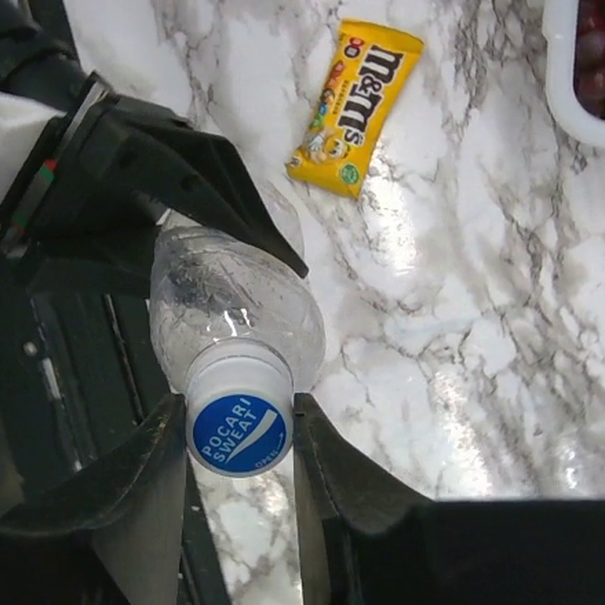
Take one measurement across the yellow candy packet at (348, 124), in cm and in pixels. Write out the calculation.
Actual size ≈ 12.7 cm
Opposite edges: (324, 187), (386, 26)
Size in pixels = sqrt((386 - 324)^2 + (187 - 26)^2) = 173 px
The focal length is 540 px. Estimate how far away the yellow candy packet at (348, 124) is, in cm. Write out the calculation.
Depth = focal length * actual size / size in pixels = 540 * 12.7 / 173 = 39.6 cm
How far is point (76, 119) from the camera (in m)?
0.193
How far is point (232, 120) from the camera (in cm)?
44.0
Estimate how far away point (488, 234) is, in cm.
41.0
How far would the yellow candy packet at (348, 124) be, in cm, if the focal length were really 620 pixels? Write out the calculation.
Depth = focal length * actual size / size in pixels = 620 * 12.7 / 173 = 45.5 cm
